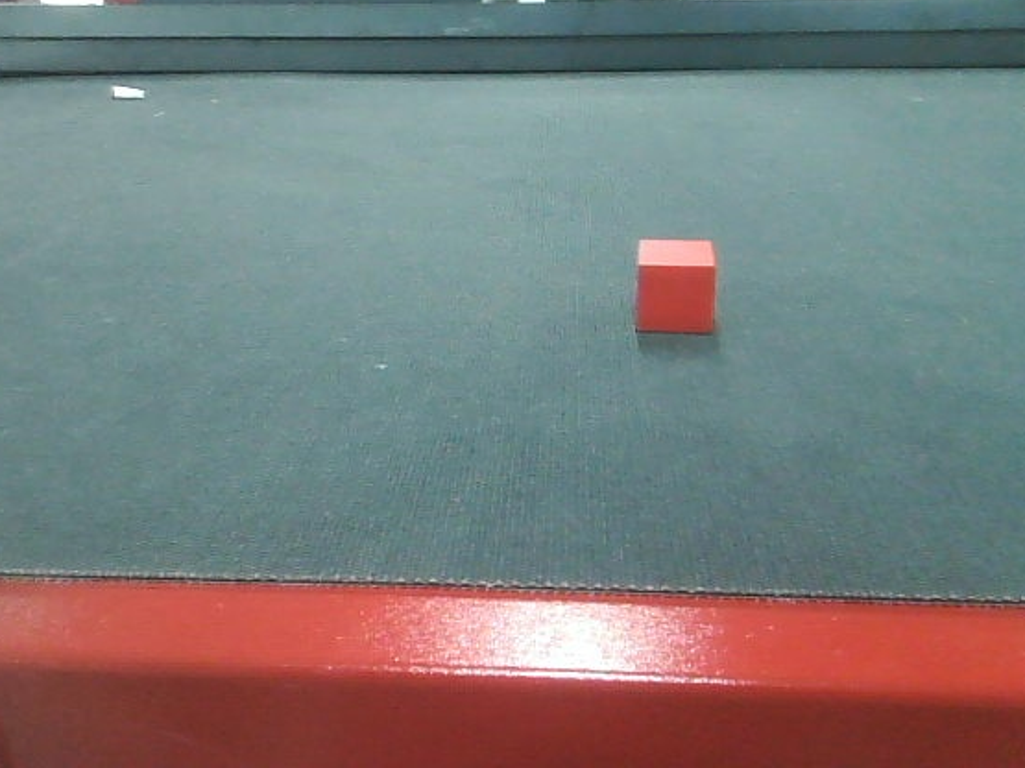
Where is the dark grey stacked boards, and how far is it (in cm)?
(874, 30), 103.7 cm
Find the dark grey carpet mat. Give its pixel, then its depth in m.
(333, 327), 0.450 m
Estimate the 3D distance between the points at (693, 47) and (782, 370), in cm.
76.0
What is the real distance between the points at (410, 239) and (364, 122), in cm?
33.4
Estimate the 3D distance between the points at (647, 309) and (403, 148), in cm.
40.5
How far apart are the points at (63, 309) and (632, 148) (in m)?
0.46
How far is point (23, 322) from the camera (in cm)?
46.2
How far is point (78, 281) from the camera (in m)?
0.52
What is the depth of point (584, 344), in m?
0.42
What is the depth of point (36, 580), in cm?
28.0
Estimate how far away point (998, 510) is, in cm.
30.0
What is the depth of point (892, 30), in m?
1.04
